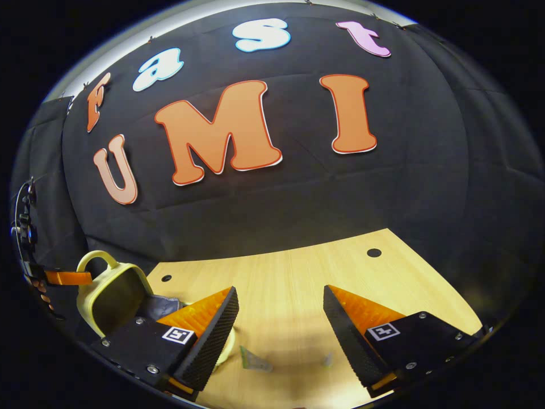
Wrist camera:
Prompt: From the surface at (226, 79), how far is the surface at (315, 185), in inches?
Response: 18.6in

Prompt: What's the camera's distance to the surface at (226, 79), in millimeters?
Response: 404mm

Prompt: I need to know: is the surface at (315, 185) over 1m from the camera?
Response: nope

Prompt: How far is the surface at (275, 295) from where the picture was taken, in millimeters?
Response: 481mm

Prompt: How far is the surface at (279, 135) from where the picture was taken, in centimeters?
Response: 49.5cm

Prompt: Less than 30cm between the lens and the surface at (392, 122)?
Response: nope

